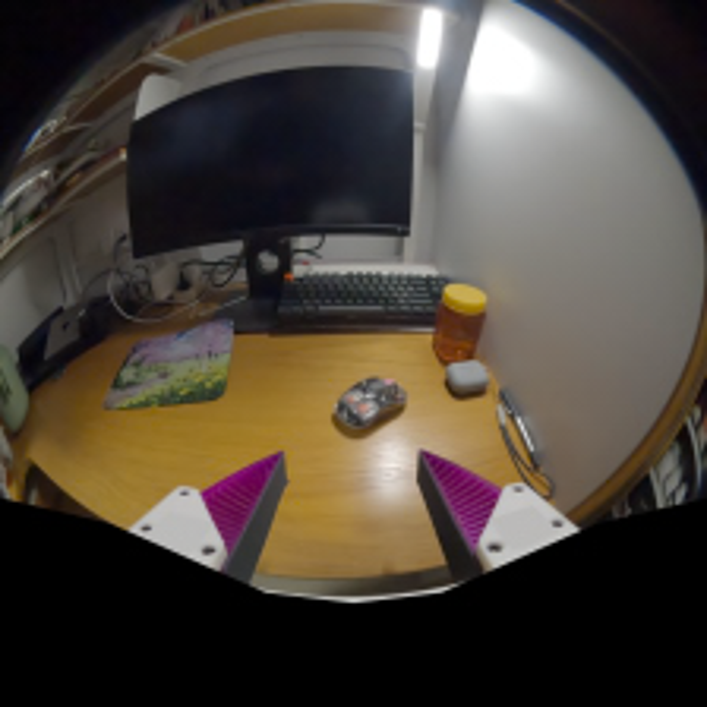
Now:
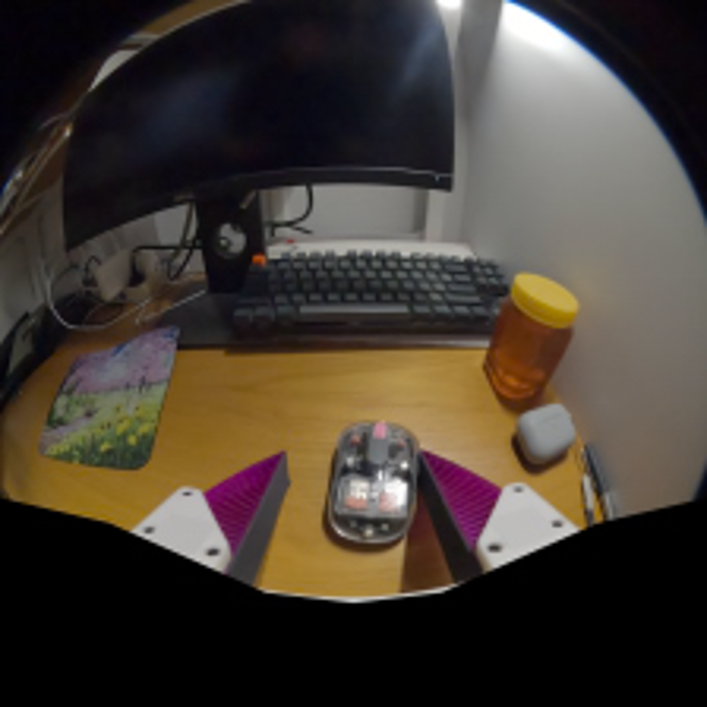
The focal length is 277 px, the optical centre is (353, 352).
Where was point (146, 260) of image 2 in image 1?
[192, 272]
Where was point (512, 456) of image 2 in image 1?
[445, 390]
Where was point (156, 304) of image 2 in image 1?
[204, 305]
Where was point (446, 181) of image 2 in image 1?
[405, 231]
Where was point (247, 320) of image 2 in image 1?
[286, 314]
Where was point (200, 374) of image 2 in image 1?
[253, 347]
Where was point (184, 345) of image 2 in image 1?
[239, 331]
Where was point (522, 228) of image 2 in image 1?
[464, 253]
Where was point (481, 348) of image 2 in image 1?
[429, 332]
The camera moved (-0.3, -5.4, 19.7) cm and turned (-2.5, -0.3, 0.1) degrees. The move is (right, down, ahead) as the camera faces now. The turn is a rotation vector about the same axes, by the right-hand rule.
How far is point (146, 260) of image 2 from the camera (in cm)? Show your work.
Match in image 1: (192, 272)
Lens distortion: too large to triangulate
Depth by eye ≈ 42.2 cm
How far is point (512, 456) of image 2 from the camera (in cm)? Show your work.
Match in image 1: (445, 390)
Lens distortion: too large to triangulate
Depth by eye ≈ 20.6 cm
